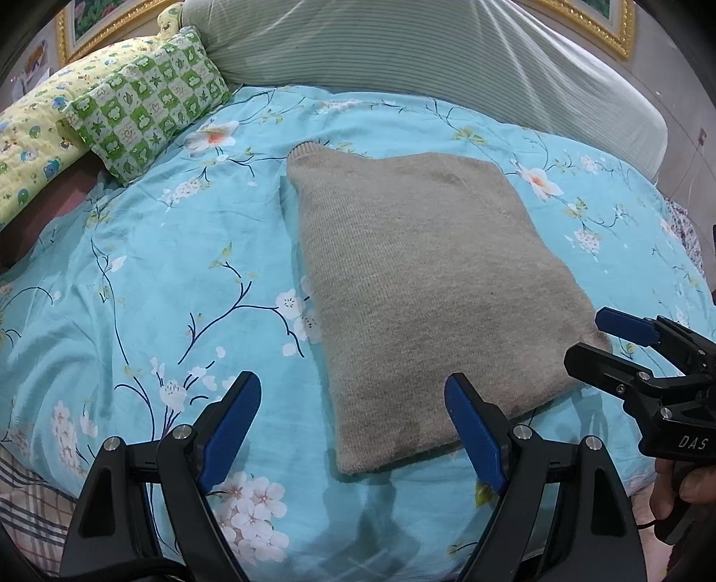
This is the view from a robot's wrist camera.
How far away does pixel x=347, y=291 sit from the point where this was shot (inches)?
7.5 inches.

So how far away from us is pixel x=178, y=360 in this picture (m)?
0.184 metres.

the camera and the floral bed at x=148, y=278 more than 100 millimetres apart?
Yes.

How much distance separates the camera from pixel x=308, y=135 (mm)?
387 millimetres.

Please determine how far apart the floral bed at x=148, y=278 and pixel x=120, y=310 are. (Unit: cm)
4.6 centimetres.

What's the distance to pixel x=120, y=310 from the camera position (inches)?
7.6 inches.

